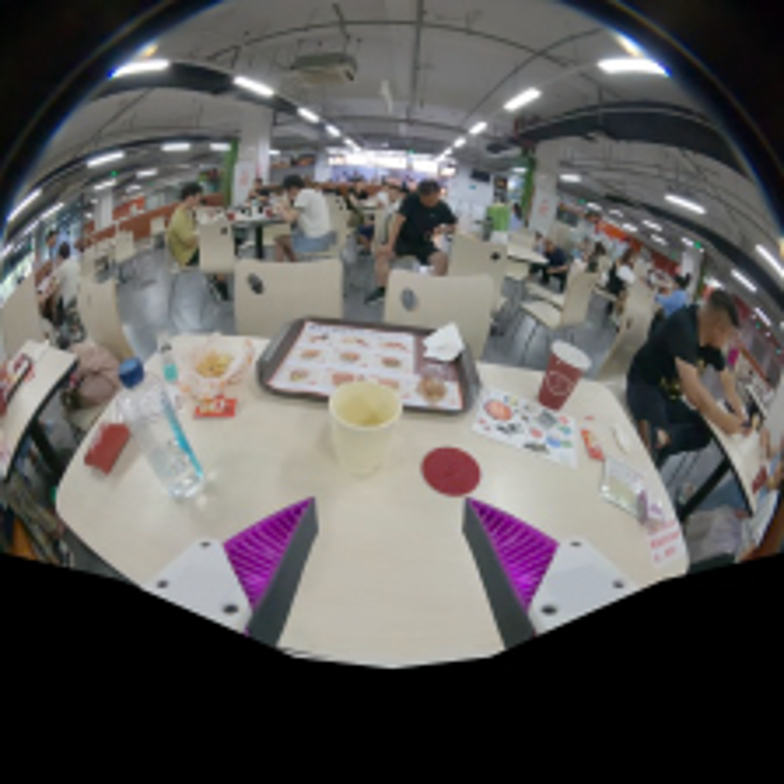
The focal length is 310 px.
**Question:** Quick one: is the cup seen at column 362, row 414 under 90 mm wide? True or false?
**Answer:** True

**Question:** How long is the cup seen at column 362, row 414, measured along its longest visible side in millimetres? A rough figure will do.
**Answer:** 124 mm

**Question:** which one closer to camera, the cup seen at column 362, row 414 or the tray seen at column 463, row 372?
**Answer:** The cup

